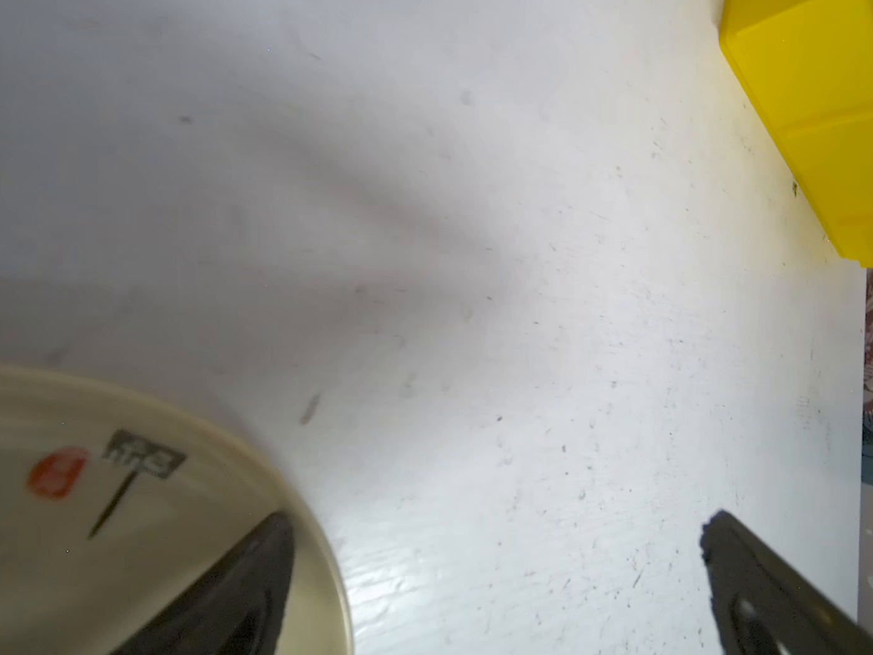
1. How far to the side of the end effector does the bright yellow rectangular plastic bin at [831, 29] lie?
right 194 mm
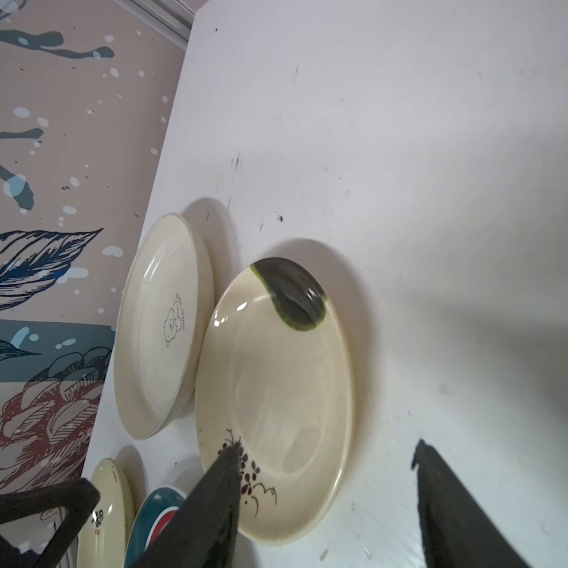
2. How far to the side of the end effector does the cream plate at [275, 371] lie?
left 34 mm
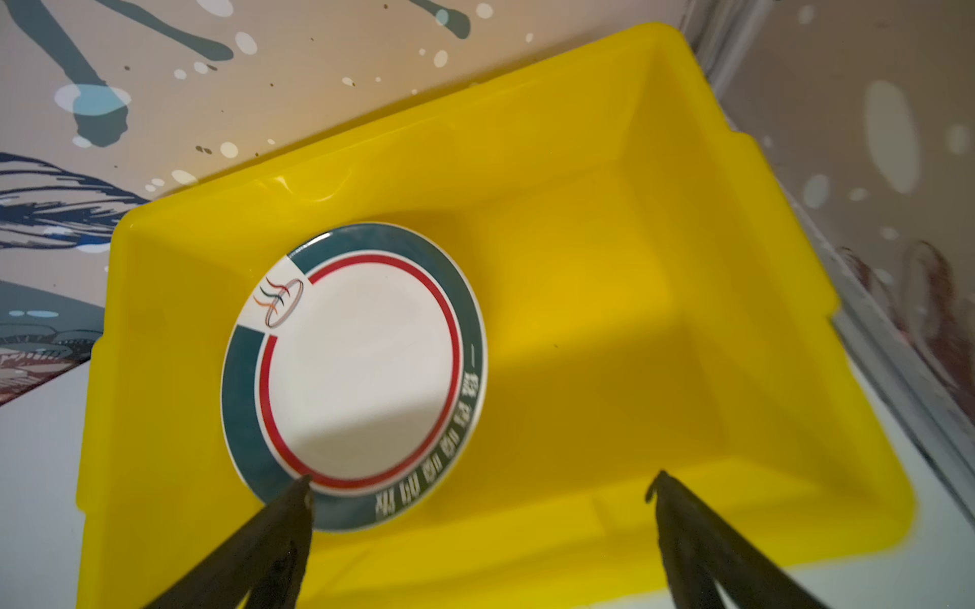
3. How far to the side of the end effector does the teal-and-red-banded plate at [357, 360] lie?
left 93 mm
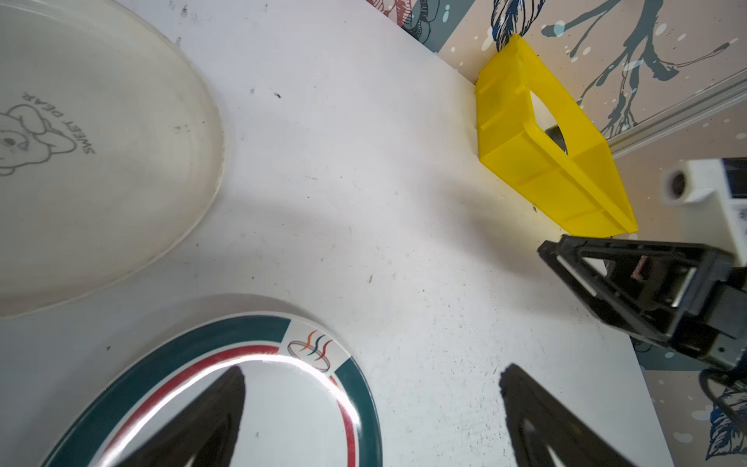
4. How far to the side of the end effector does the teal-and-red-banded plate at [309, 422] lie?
left 43 mm
